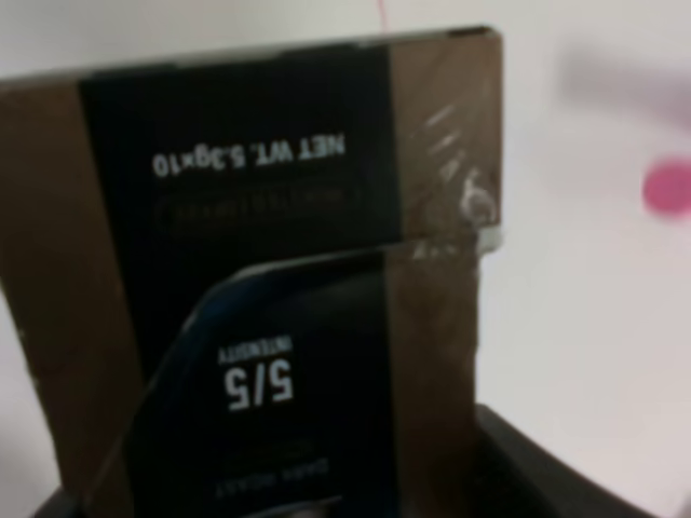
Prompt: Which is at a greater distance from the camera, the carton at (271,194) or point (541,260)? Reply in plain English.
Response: Comparing point (541,260) and the carton at (271,194), the more distant object is point (541,260).

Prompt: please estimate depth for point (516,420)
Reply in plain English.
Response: In this image, the depth of point (516,420) is roughly 252 millimetres.

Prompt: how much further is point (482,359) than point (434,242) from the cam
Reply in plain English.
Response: Relative to the camera, point (482,359) is deeper than point (434,242) by 159 millimetres.

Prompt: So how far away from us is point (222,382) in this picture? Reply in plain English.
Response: The camera is separated from point (222,382) by 82 millimetres.

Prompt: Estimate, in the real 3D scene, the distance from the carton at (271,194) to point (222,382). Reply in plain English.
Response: In the real scene, the carton at (271,194) and point (222,382) are separated by 25 millimetres, point to point.

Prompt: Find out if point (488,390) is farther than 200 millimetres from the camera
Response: Yep.

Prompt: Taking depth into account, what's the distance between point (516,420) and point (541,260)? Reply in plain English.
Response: The actual distance between point (516,420) and point (541,260) is close to 63 millimetres.

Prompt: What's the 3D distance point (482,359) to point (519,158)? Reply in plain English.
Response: The actual distance between point (482,359) and point (519,158) is close to 74 millimetres.

